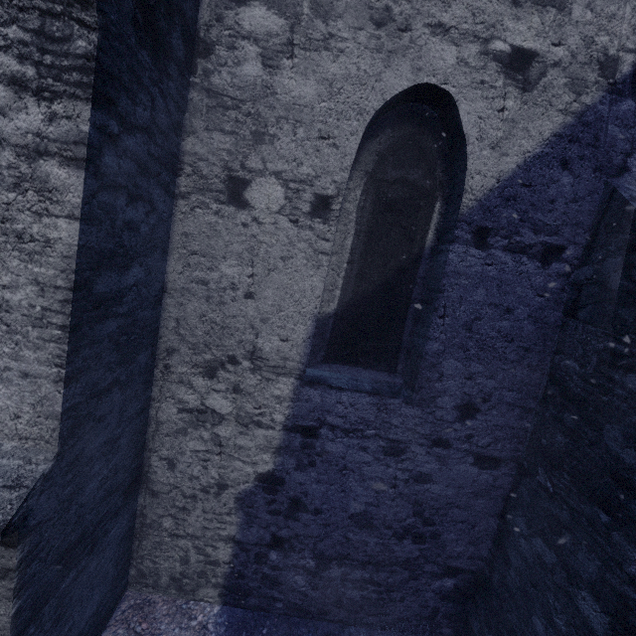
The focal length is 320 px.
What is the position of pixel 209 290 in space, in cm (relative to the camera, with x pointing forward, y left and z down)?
(287, 98, -25)

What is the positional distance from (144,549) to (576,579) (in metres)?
3.90

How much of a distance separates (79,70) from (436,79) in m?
2.49

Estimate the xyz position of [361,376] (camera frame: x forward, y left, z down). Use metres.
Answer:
(3.40, -0.46, 0.62)

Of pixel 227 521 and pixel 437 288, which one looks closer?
pixel 437 288

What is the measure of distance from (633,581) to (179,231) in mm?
4124

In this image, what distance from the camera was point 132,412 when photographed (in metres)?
2.74

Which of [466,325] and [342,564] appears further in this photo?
[342,564]

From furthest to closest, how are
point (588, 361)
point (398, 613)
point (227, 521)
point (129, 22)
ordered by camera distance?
point (398, 613)
point (227, 521)
point (588, 361)
point (129, 22)

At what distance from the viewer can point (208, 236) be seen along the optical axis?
2.79 meters

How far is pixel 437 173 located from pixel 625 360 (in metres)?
2.14

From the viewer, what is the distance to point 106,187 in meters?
1.88

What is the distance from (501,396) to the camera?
10.1 feet

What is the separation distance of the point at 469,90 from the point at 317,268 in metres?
1.91

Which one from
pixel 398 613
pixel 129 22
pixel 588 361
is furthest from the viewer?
pixel 398 613

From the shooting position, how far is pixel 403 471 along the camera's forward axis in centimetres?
320

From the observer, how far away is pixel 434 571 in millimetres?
3408

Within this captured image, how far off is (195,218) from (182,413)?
184 cm

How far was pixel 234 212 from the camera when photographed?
2760mm

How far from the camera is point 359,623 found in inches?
138

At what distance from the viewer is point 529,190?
2.75m

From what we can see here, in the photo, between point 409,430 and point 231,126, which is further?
point 409,430

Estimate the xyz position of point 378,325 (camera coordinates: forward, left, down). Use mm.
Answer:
(3305, -625, 77)
